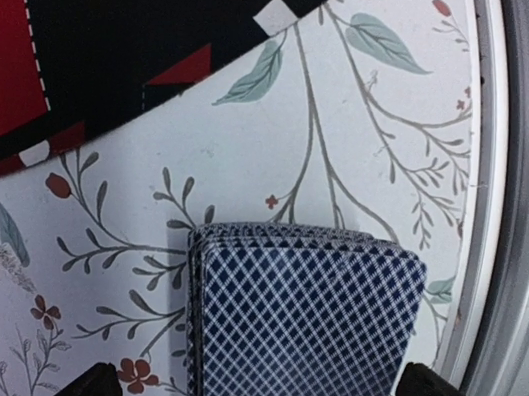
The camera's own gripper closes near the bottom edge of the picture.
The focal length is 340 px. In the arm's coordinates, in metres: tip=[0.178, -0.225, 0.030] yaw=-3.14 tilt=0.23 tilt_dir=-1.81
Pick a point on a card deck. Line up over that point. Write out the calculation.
Card deck: pixel (300, 337)
Spot straight below the gripper: (258, 385)
Offset right in the image ≈ 0.011 m
Offset up in the image ≈ 0.017 m
Image right, in the arm's axes = (cos(yaw), sin(yaw)) = (cos(-3.14), sin(-3.14)) = (-1.000, -0.002)
Image up, in the arm's axes = (-sin(yaw), cos(yaw)) = (0.002, -1.000)
Move = offset right · image right + offset up · image up = 0.011 · (-1.000, -0.002) + 0.017 · (0.002, -1.000) = (-0.011, -0.017) m
New position = tip + move = (0.178, -0.225) + (-0.011, -0.017) = (0.167, -0.242) m
Distance to move = √((-0.011)² + (-0.017)²) = 0.02025 m
Already lined up (within 0.02 m)? 0.02025 ≥ 0.02, so no
